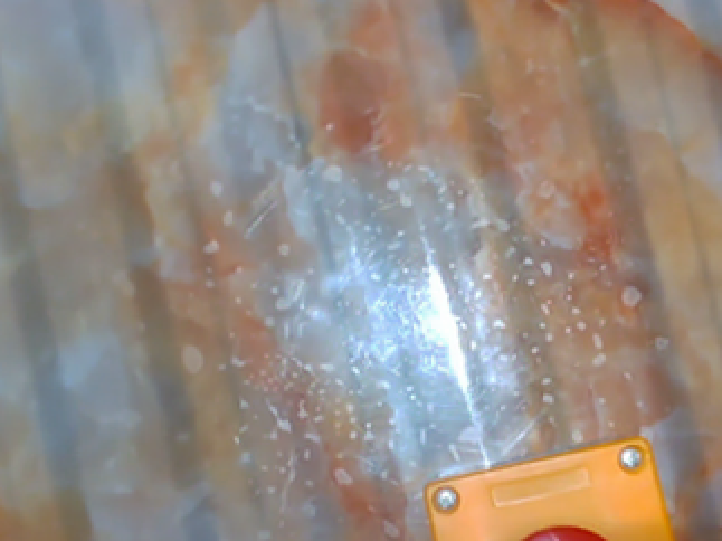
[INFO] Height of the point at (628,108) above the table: 0mm
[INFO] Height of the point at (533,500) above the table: 66mm
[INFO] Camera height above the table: 376mm
